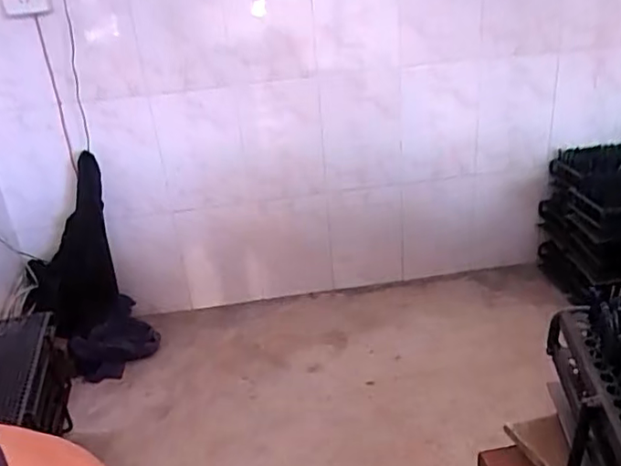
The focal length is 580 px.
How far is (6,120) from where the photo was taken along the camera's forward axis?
48.55 inches

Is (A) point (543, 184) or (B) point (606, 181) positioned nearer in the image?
(B) point (606, 181)

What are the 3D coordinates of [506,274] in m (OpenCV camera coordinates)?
(0.548, 0.116, 1.617)

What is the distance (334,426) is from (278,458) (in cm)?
13.1

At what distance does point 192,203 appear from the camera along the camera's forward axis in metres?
1.335

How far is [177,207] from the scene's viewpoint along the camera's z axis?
4.420 feet

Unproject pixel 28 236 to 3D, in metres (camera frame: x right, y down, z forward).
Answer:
(-0.644, 0.007, 1.321)

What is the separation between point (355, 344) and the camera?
1377mm

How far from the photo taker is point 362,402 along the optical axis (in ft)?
3.982

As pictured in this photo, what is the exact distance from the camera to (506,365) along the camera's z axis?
1.227 metres

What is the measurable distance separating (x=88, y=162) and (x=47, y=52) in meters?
0.236

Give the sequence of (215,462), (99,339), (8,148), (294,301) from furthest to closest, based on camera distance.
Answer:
(294,301)
(99,339)
(8,148)
(215,462)

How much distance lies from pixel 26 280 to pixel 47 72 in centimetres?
46.0

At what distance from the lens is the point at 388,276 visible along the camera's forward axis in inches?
61.53

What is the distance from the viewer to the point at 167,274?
4.837ft

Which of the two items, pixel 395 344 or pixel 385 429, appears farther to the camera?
pixel 395 344

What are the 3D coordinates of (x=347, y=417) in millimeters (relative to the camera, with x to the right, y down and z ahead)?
(76, 378, 1188)

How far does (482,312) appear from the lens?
1425mm

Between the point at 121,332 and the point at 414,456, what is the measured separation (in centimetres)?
74.9

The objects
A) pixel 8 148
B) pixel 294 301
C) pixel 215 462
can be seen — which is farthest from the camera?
pixel 294 301

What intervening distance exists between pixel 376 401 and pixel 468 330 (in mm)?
302

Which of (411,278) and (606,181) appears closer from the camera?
(606,181)

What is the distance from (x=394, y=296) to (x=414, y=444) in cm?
48.9
